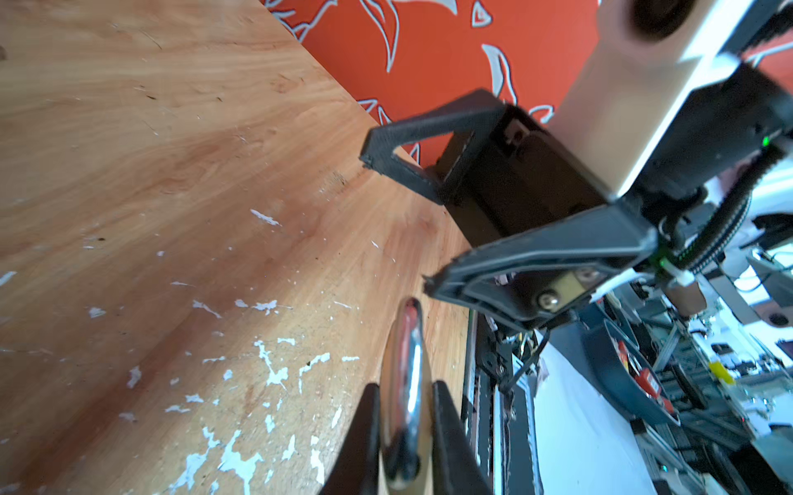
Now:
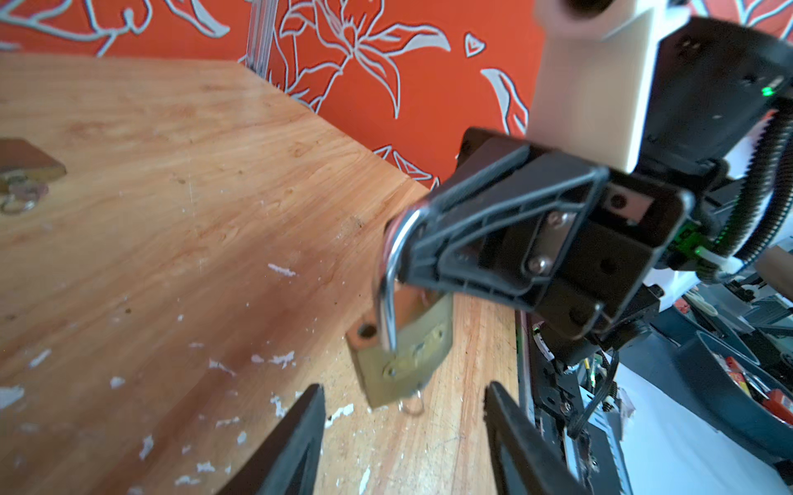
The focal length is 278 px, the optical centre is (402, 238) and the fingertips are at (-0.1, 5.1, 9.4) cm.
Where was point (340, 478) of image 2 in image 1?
[316, 414]
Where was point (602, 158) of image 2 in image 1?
[604, 174]
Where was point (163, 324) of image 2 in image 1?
[142, 258]
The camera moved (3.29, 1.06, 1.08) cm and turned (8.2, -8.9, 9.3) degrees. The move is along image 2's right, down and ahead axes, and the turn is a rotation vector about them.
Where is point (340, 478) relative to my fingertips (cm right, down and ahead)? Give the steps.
Match in image 1: (316, 414)
Lens distortion: small
Without the rotation = (316, 414) rotated by (-8.2, 8.9, -9.3) degrees = (389, 479)
Shift in x = 389 - 340 = 49 px
Pixels from centre = 389 - 402 = -13 px
Depth = (focal length * move right - pixels from centre * move ahead) / shift = (278 * 3.29 - (-13) * 1.08) / 49 = (914.62 - (-14.04)) / 49 = 928.66 / 49 = 19.0 cm
Right of the camera ≈ -4.3 cm
Down from the camera ≈ 15.4 cm
From the fingertips = (right, down, depth) - fingertips = (-4.3, 15.4, 19.0) - (-0.1, 5.1, 9.4) = (-4.2, 10.3, 9.6) cm
Between the fingers? no
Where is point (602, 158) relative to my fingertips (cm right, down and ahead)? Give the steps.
Match in image 1: (604, 174)
Lens distortion: small
Without the rotation = (604, 174) rotated by (-8.2, 8.9, -9.3) degrees = (658, 171)
Shift in x = 658 - 602 = 56 px
Pixels from centre = 658 - 402 = 256 px
Depth = (focal length * move right - pixels from centre * move ahead) / shift = (278 * 3.29 - 256 * 1.08) / 56 = (914.62 - 276.48) / 56 = 638.14 / 56 = 11.4 cm
Right of the camera ≈ 8.2 cm
Down from the camera ≈ -3.1 cm
From the fingertips = (right, down, depth) - fingertips = (8.2, -3.1, 11.4) - (-0.1, 5.1, 9.4) = (8.3, -8.2, 2.0) cm
Between the fingers? no
